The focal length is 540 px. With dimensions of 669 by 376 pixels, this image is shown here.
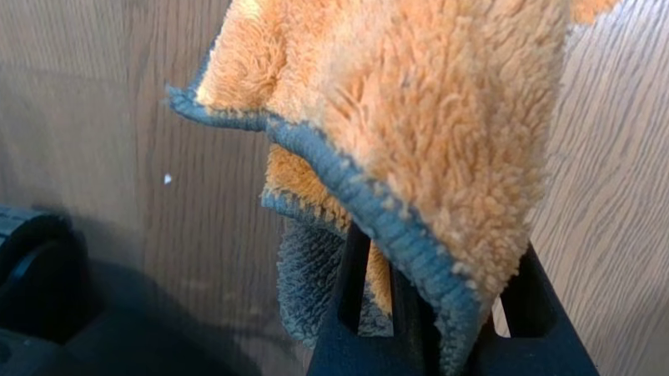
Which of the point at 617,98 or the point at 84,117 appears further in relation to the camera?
the point at 84,117

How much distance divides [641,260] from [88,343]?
0.476 metres

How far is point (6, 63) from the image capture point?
47.3 centimetres

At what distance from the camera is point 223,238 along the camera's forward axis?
1.699 feet

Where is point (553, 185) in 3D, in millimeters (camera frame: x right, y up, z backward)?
(185, 3, -441)

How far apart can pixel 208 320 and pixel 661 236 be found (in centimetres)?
44.3

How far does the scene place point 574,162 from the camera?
0.429m

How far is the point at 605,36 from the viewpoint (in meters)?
0.383

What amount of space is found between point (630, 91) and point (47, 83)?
477 millimetres

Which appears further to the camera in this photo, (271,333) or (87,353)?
(271,333)

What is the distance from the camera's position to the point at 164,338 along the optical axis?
1.657 feet

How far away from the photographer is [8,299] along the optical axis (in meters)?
0.442

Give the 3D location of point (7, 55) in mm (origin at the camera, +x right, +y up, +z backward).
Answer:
(-271, 111, -469)

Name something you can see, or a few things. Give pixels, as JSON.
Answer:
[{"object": "orange cloth", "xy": [417, 79]}]

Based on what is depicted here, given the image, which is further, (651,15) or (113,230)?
(113,230)

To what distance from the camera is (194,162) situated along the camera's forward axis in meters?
0.486

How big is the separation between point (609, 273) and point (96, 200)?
1.570ft

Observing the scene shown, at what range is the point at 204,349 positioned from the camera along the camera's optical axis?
587mm
